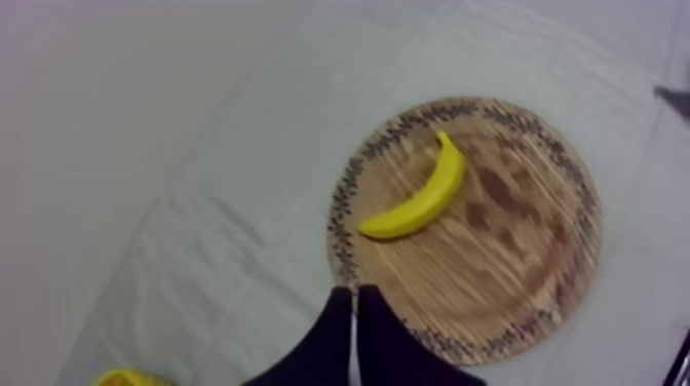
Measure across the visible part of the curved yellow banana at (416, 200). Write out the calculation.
Actual size: about 14.4 cm
Edge pixels: (383, 239), (459, 150)
Size in pixels = sqrt((459 - 383)^2 + (239 - 150)^2) = 117 px
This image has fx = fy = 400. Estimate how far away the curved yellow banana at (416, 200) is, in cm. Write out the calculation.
Depth = focal length * actual size / size in pixels = 400 * 14.4 / 117 = 49.2 cm
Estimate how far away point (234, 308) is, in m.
0.515
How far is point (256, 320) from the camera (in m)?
0.499
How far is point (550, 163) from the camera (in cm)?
44.2
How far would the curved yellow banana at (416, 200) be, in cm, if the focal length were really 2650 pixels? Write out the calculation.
Depth = focal length * actual size / size in pixels = 2650 * 14.4 / 117 = 326.2 cm
